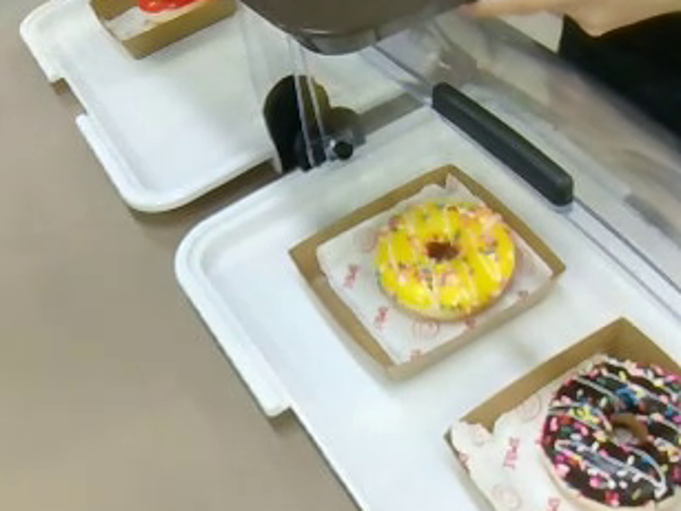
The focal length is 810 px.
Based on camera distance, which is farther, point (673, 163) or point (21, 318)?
point (21, 318)

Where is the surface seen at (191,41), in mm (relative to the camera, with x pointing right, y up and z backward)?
(-151, 228, -819)

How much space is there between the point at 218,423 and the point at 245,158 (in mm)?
238

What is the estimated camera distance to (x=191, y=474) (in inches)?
19.41

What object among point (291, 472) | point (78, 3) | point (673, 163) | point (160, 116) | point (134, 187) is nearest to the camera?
point (673, 163)

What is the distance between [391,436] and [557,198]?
210 millimetres

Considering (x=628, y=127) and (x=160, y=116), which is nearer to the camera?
(x=628, y=127)

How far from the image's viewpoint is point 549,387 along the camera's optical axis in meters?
0.473

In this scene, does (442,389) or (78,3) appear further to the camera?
(78,3)

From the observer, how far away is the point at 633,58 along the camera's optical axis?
2.181 feet

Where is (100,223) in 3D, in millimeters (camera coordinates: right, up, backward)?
(-201, 30, -661)

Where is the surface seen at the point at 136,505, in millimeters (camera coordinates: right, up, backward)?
(-129, -158, -483)

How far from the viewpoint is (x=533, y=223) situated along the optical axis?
1.896ft

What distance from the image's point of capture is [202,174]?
666 millimetres

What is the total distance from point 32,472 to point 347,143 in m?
0.333

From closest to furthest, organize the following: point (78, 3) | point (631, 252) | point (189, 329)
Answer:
point (631, 252), point (189, 329), point (78, 3)

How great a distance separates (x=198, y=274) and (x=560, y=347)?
0.843 feet

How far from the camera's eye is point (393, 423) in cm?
49.2

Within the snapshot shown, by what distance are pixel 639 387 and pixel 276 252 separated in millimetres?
281

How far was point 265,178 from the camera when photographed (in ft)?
2.175

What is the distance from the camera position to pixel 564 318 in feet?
1.715

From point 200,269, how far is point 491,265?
20.8 cm

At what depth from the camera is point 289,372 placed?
52.8 cm
